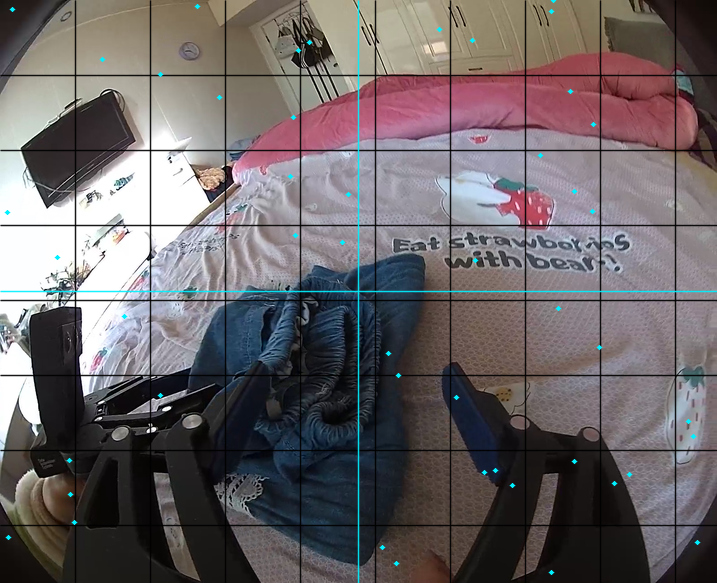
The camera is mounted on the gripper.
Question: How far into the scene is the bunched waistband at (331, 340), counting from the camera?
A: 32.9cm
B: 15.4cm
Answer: B: 15.4cm

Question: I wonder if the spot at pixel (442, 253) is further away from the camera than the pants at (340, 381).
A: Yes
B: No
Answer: A: Yes

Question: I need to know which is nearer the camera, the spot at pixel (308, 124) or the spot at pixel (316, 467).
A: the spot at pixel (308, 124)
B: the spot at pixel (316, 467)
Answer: B: the spot at pixel (316, 467)

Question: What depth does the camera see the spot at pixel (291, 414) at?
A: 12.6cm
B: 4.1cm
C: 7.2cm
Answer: A: 12.6cm

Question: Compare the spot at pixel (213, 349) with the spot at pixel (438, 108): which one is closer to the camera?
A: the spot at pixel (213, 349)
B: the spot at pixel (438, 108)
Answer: A: the spot at pixel (213, 349)

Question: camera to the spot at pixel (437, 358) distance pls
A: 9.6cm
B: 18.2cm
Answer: B: 18.2cm

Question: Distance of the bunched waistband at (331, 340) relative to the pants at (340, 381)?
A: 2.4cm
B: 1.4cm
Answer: A: 2.4cm

